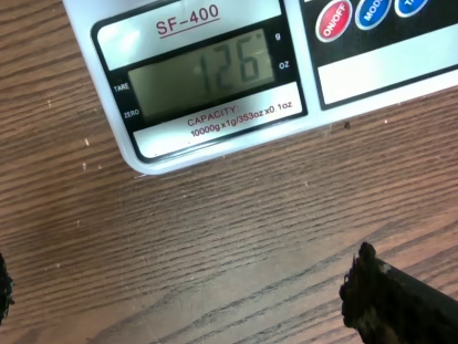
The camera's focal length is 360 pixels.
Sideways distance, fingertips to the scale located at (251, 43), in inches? Roughly 1.0 in right for the scale located at (251, 43).
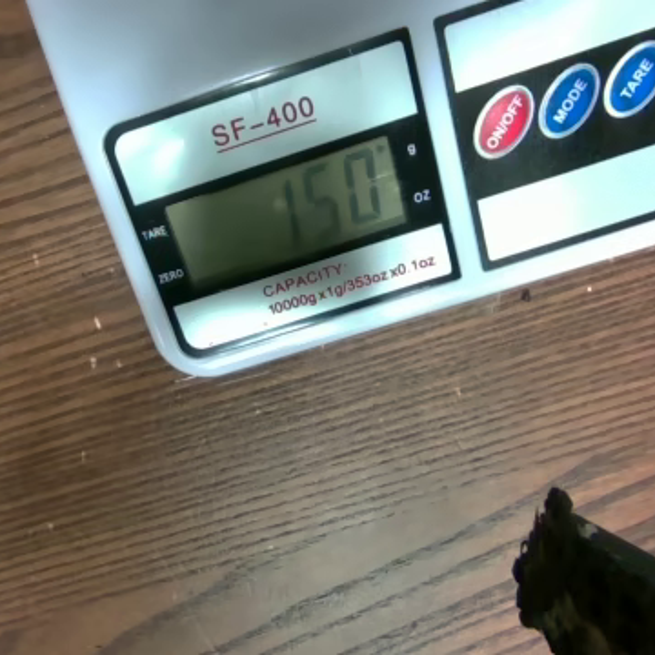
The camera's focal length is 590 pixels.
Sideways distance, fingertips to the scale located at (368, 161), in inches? Roughly 1.0 in right for the scale located at (368, 161).
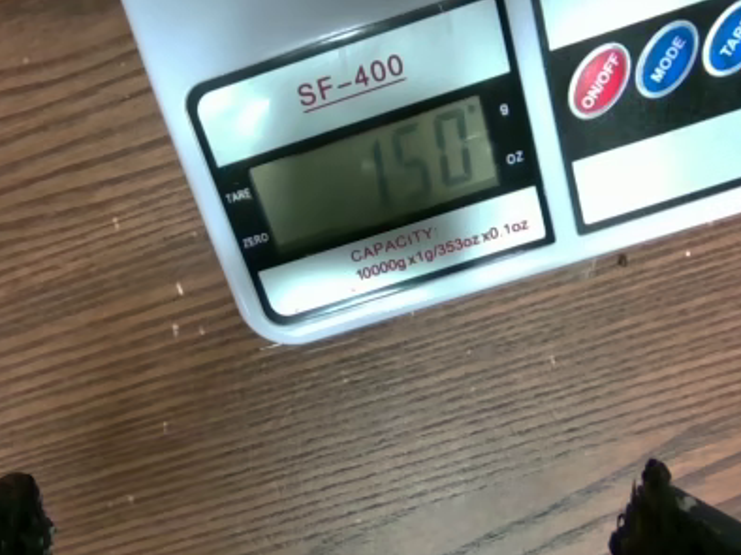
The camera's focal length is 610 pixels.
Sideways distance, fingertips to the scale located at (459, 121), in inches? Roughly 1.0 in right for the scale located at (459, 121).
